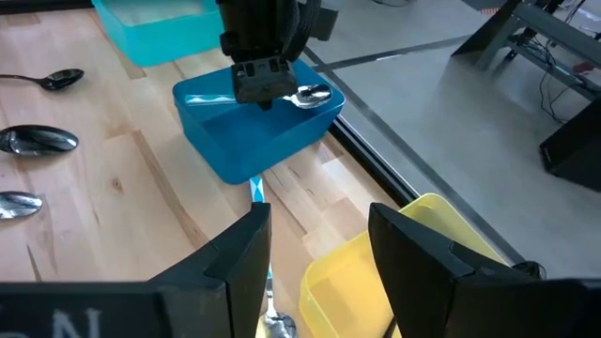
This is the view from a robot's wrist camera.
Distance of the blue bin at (245, 137) from the gripper fingertips? 0.310m
Estimate how far from the lens the spoon at (28, 140) is. 0.320m
If I wanted my jaws lined up with the spoon at (28, 140), how far would I slide sideways? 0.297m to the left
